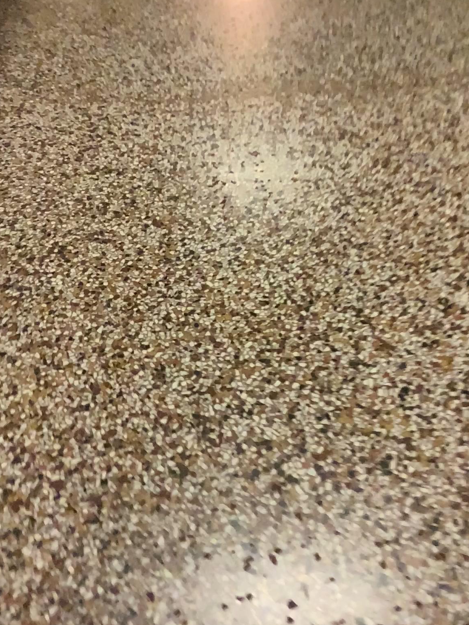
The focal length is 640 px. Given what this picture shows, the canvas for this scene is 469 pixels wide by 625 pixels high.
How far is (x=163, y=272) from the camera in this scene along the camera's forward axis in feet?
5.60

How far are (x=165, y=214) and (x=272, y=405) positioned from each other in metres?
0.74

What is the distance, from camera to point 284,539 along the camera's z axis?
3.92ft

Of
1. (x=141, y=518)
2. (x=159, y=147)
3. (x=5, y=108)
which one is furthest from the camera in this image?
(x=5, y=108)

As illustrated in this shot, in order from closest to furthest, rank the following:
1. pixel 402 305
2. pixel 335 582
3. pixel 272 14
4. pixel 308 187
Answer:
pixel 335 582, pixel 402 305, pixel 308 187, pixel 272 14

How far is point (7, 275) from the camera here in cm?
173

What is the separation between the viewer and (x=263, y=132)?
2168 millimetres

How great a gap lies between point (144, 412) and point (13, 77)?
1762 mm

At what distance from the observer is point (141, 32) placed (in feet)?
9.23

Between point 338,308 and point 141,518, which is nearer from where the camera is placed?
point 141,518

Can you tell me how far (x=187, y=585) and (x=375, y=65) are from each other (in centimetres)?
206

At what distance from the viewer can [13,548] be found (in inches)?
48.0

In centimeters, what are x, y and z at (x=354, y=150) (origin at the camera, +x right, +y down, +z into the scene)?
(39, -53, 206)

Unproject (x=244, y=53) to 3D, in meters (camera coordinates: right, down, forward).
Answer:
(0.04, -1.07, 2.62)

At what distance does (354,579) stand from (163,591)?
333 mm

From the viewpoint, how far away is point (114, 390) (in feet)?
4.76

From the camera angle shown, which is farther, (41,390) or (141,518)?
(41,390)

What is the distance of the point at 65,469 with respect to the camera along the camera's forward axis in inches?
52.0

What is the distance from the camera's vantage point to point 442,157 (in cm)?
200

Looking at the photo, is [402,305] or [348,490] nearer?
[348,490]

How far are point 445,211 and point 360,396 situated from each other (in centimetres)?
71

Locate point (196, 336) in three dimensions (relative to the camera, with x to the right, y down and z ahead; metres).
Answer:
(-0.09, 0.06, 1.55)

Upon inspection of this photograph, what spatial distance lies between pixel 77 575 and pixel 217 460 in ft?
1.07
